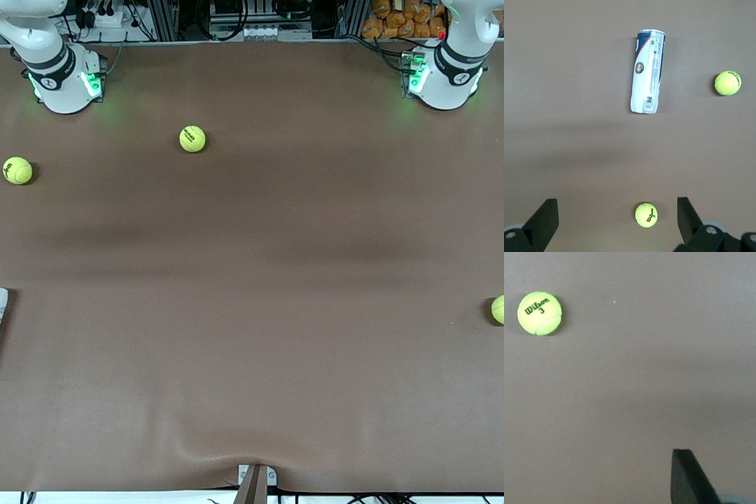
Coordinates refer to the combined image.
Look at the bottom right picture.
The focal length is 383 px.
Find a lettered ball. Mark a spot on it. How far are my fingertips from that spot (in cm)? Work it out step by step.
Where the fingertips would meet: pixel (560, 470), depth ≈ 16.4 cm
Lettered ball: pixel (539, 312), depth ≈ 57.4 cm
Forward = object depth − fingertip depth = 57.4 − 16.4 = 41.0 cm
Right of the fingertips ≈ -5.6 cm
Down from the fingertips ≈ -8.3 cm
Distance = √(forward² + right² + down²) = √(41.0² + (-5.6)² + (-8.3)²) = 42.2 cm
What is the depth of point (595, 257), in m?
0.633
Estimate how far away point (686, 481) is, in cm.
12.7
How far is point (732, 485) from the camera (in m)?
0.645
